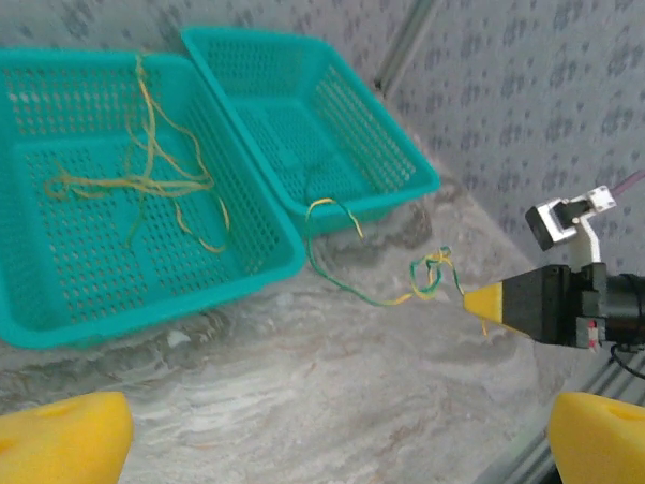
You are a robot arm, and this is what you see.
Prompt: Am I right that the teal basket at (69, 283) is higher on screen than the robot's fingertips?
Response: Yes.

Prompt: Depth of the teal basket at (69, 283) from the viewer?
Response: The teal basket at (69, 283) has a depth from the camera of 42.8 centimetres.

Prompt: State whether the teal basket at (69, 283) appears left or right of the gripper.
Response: To bring the tool in line with the teal basket at (69, 283), nudge it left.

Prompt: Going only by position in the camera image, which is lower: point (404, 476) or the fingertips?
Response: Point (404, 476) is lower in the camera image.

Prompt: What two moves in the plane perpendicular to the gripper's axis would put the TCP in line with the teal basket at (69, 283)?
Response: To center the teal basket at (69, 283) on the tool axis, the gripper moves 27.6 centimetres to the left and 13.6 centimetres down.

